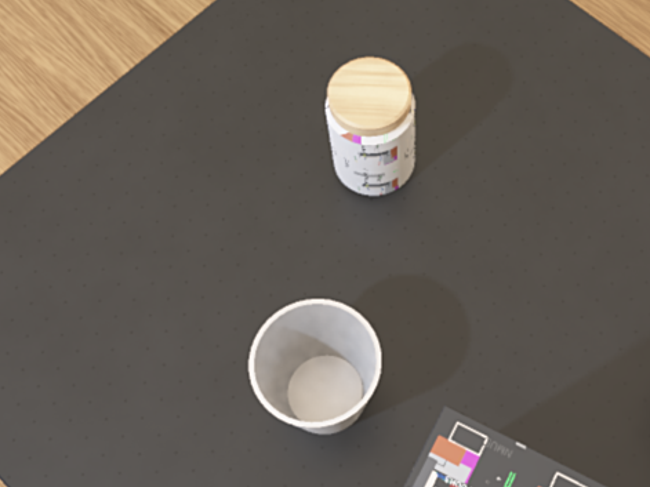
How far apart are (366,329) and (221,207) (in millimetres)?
195

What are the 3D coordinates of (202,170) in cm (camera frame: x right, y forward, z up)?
(-10.0, 78.7, 6.0)

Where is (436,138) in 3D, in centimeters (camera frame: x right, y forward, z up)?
(9.2, 78.1, 8.7)

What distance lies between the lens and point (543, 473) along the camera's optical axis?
1.572ft

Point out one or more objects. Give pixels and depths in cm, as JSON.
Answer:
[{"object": "jar", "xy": [371, 126], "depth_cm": 66.7}, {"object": "cup", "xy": [315, 364], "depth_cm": 71.0}]

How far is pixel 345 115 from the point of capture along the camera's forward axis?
2.205 ft

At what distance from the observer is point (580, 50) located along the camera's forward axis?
0.804 metres

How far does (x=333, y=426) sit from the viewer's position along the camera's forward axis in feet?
2.088

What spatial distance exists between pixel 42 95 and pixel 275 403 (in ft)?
4.076

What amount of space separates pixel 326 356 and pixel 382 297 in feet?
0.209

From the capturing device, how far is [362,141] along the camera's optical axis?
26.92 inches

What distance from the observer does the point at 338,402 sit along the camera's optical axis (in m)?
0.697

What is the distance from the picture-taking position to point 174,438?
2.302 feet

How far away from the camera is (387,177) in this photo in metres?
0.734
